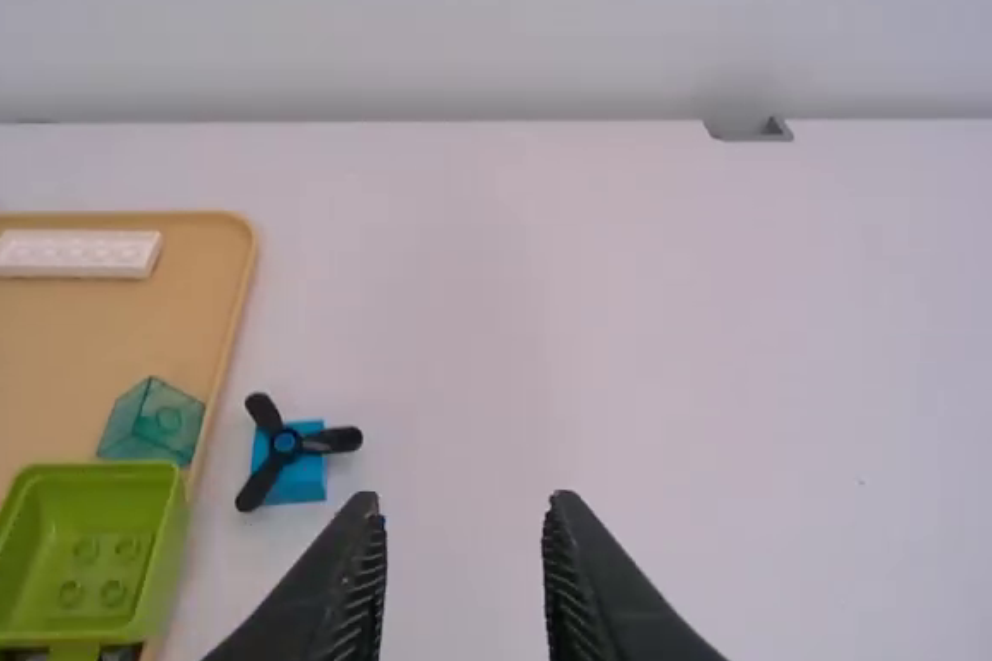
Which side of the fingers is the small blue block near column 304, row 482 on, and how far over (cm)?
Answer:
6.8 to the left
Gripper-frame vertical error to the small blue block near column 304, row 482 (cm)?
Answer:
13.2 down
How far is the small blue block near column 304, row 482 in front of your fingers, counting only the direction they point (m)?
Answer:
0.153
